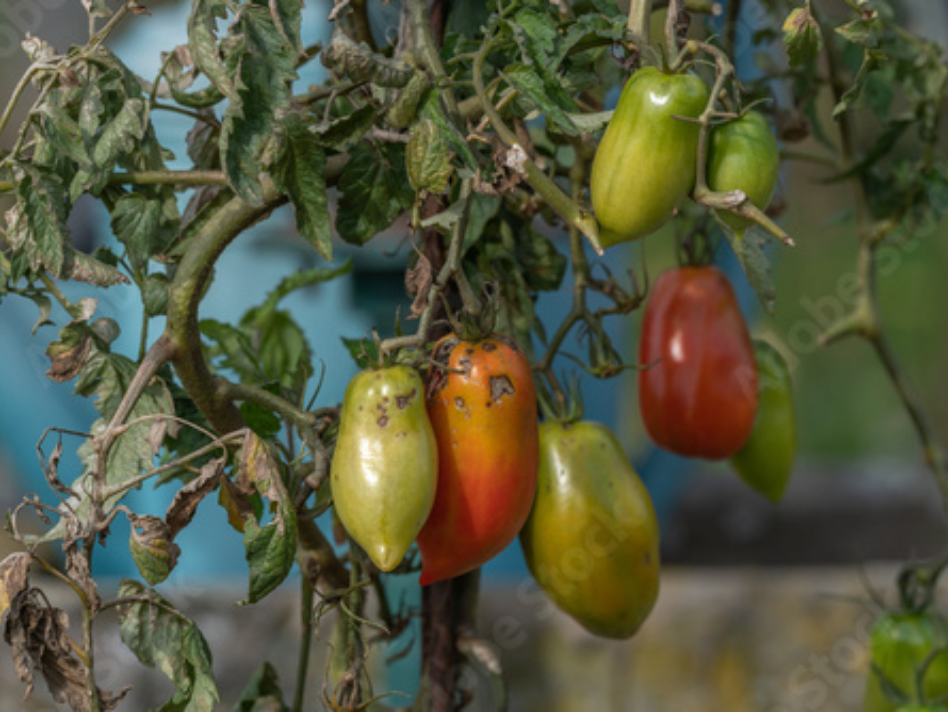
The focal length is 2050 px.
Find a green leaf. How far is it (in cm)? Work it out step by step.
Location: (271, 536)
Edge pixels: (260, 440), (271, 591)
Span in the image = √((271 - 260)² + (591 - 440)²) = 151 px
Actual span ≈ 4.9 cm
Depth = focal length · actual span / span in the image = 2050 · 4.9 / 151 = 66.5 cm
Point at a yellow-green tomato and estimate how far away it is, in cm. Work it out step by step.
Location: (593, 531)
Edge pixels: (569, 425), (616, 636)
Span in the image = √((616 - 569)² + (636 - 425)²) = 216 px
Actual span ≈ 8.1 cm
Depth = focal length · actual span / span in the image = 2050 · 8.1 / 216 = 76.9 cm
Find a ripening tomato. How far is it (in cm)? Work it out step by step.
Location: (480, 452)
Edge pixels: (465, 572), (493, 335)
Span in the image = √((493 - 465)² + (572 - 335)²) = 239 px
Actual span ≈ 8.1 cm
Depth = focal length · actual span / span in the image = 2050 · 8.1 / 239 = 69.5 cm
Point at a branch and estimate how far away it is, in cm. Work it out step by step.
Location: (529, 165)
Edge pixels: (471, 67), (597, 252)
Span in the image = √((597 - 471)² + (252 - 67)²) = 224 px
Actual span ≈ 7.2 cm
Depth = focal length · actual span / span in the image = 2050 · 7.2 / 224 = 65.9 cm
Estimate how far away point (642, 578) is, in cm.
77.5
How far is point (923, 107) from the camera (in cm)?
92.6
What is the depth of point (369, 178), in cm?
71.4
